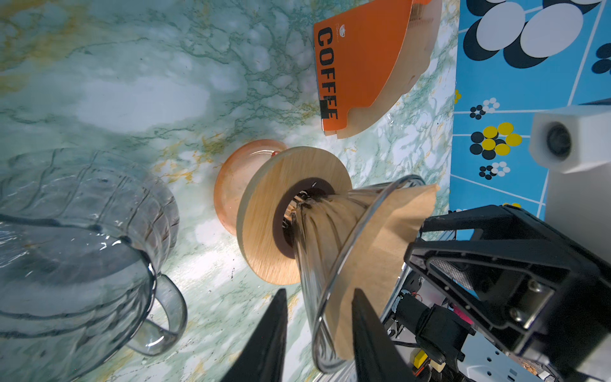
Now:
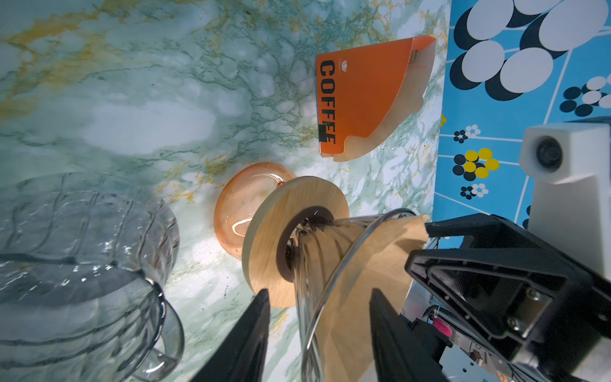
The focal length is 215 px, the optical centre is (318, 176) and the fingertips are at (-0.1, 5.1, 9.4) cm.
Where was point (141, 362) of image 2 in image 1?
[134, 332]
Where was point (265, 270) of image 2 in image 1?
[261, 244]
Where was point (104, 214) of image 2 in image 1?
[97, 189]
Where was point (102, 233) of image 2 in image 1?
[93, 207]
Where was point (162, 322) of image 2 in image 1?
[154, 294]
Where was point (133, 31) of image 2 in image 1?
[116, 2]
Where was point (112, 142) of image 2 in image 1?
[105, 119]
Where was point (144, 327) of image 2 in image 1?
[139, 301]
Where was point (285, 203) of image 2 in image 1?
[279, 173]
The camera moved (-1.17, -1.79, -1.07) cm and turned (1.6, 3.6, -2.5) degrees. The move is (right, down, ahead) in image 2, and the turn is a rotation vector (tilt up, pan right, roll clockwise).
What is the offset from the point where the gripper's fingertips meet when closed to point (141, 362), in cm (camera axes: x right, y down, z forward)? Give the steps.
In image 1: (134, 332)
Lens distortion: small
With the camera's turn undone = (134, 332) rotated by (-1.6, -3.6, 2.5) degrees = (97, 342)
Parallax in x = 97 - 141 = -44 px
Pixels from centre = 97 - 318 = -221 px
Depth = (focal length * move right - pixels from centre * move ahead) / parallax = (215 * (-1.17) - (-221) * (-1.07)) / (-44) = (-251.55 - 236.47) / (-44) = -488.02 / (-44) = 11.1 cm
Right of the camera ≈ -9.2 cm
Down from the camera ≈ 9.0 cm
From the fingertips = (right, down, depth) - fingertips = (-9.2, 9.0, 11.1) - (-0.1, 5.1, 9.4) = (-9.1, 3.9, 1.7) cm
Between the fingers? no
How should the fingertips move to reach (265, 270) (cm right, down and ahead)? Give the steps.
In image 1: (261, 244)
Lens distortion: small
With the camera's turn undone = (261, 244) rotated by (-1.6, -3.6, 2.5) degrees = (243, 249)
Parallax in x = 243 - 265 = -22 px
Pixels from centre = 243 - 318 = -75 px
Depth = (focal length * move right - pixels from centre * move ahead) / parallax = (215 * (-1.17) - (-75) * (-1.07)) / (-22) = (-251.55 - 80.25) / (-22) = -331.8 / (-22) = 15.1 cm
Right of the camera ≈ -3.7 cm
Down from the camera ≈ 6.2 cm
From the fingertips = (right, down, depth) - fingertips = (-3.7, 6.2, 15.1) - (-0.1, 5.1, 9.4) = (-3.6, 1.1, 5.7) cm
Between the fingers? no
